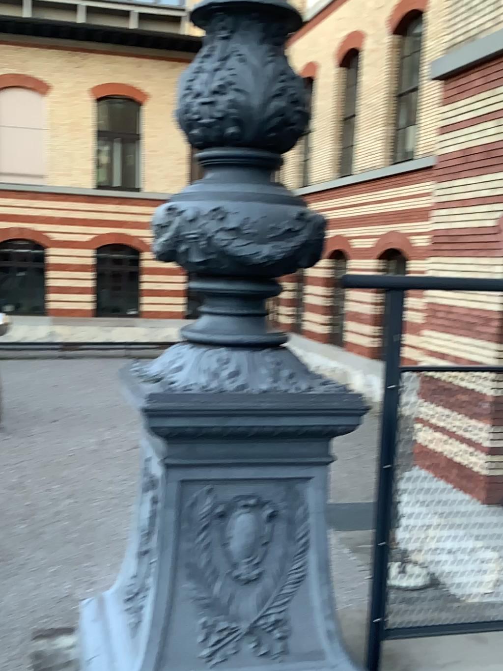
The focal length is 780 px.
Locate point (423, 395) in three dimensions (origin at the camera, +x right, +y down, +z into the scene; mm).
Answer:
(417, 145, 1895)

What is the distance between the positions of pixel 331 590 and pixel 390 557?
17cm

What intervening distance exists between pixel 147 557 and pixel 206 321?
0.52m

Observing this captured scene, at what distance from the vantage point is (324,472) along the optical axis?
66.9 inches

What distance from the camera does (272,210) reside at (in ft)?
5.18

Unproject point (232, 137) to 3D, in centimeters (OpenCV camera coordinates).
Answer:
(-4, -40, 160)

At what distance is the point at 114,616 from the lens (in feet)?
5.42

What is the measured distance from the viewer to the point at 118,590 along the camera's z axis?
168 centimetres

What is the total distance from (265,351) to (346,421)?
0.23m

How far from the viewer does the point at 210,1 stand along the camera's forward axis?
1.63 m

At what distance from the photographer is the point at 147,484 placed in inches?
64.7

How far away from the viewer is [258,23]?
5.23 ft

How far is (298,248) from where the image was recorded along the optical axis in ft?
5.34

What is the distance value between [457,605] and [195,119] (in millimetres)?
1348

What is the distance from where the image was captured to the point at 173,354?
1638mm

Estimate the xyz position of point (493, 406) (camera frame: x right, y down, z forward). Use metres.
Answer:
(0.60, 0.18, 1.94)
